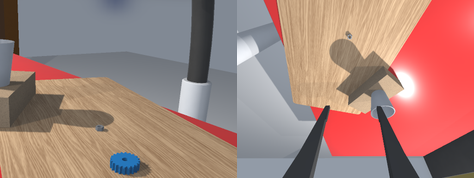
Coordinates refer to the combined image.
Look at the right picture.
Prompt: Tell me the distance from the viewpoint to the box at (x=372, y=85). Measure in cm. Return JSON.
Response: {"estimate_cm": 35.6}

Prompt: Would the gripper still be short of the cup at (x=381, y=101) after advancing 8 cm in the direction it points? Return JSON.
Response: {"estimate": true}

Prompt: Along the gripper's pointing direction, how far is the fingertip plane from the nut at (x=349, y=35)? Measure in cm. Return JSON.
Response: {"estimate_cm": 23.3}

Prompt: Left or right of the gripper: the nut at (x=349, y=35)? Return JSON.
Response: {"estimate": "left"}

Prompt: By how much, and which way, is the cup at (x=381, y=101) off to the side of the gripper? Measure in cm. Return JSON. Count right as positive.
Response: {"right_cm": 8.5}

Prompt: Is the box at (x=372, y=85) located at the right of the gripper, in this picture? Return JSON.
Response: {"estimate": true}

